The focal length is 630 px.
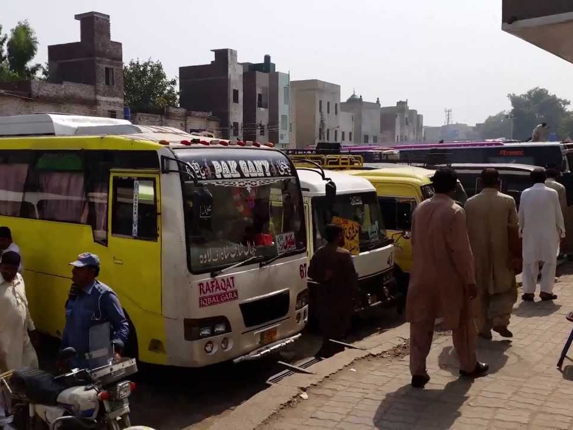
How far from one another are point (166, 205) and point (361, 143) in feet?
216

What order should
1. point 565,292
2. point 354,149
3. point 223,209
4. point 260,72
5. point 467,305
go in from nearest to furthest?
point 467,305 → point 223,209 → point 565,292 → point 354,149 → point 260,72

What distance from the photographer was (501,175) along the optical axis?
12813 millimetres

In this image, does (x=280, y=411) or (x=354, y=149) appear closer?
(x=280, y=411)

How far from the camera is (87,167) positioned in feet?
22.4

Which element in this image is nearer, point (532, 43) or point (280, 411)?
point (280, 411)

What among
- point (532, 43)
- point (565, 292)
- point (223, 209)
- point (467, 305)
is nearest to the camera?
point (467, 305)

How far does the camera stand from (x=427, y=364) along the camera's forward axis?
20.1 feet

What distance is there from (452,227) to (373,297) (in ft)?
11.4

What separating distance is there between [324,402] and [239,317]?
127cm

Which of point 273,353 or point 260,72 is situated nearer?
point 273,353

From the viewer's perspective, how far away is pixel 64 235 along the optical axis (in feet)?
23.2

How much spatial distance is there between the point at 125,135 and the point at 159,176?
3.28ft

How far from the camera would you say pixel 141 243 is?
6.06 m

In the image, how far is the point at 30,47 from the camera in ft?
136

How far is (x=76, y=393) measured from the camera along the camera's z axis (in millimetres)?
4188

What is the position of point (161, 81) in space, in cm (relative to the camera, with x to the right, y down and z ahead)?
(-950, -1015, 4816)

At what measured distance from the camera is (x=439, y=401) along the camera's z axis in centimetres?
516

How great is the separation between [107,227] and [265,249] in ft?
5.34

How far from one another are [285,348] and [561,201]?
616cm

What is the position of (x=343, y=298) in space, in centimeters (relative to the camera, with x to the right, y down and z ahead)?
(61, 90, 676)

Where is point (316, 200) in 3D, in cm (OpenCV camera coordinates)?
(38, -19, 810)

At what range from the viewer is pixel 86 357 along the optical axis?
4.59 metres
